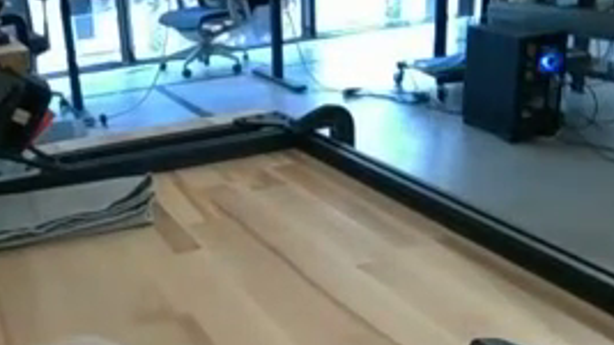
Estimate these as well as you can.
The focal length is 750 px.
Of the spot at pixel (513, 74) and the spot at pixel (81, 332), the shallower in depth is the spot at pixel (81, 332).
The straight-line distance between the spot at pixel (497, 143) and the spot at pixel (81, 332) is 3.5 m.
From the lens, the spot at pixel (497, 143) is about 3.8 m away.
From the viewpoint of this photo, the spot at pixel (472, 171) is 3.5 m away.
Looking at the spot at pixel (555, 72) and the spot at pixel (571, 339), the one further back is the spot at pixel (555, 72).
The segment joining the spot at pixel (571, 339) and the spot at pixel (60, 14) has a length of 4.2 m.
